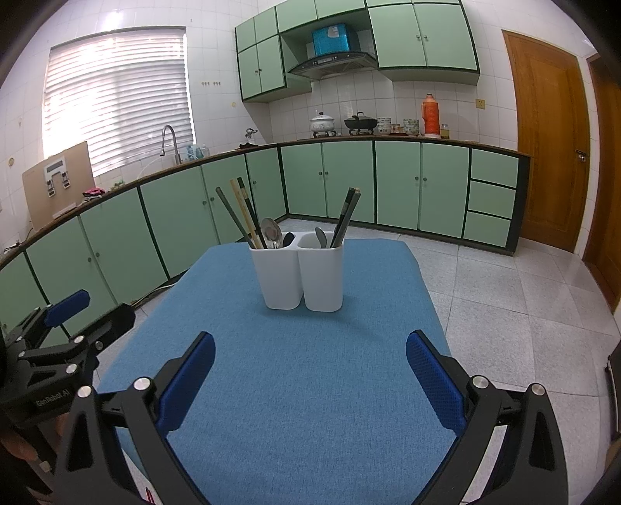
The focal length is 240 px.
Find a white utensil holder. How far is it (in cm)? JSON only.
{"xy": [320, 265], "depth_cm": 36.5}
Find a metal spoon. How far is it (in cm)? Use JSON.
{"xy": [320, 234], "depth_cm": 40.2}
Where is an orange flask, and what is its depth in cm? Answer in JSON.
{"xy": [430, 109], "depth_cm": 128.1}
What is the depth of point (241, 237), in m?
1.97
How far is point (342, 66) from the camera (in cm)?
159.4
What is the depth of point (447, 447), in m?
0.17
